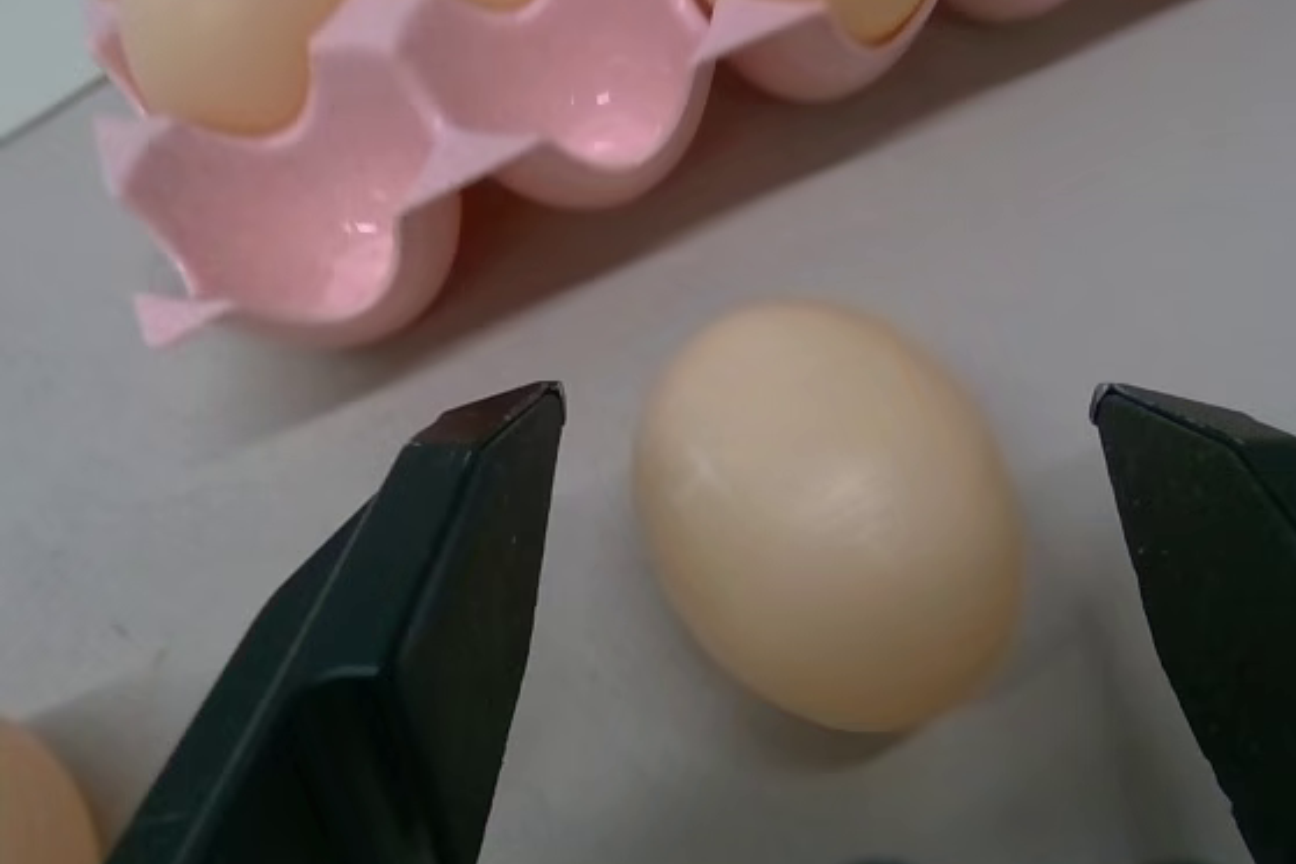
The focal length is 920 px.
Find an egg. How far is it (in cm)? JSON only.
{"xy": [830, 516], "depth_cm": 8.4}
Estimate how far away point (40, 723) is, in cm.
11.4
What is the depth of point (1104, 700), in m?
0.099
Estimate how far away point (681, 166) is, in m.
0.167
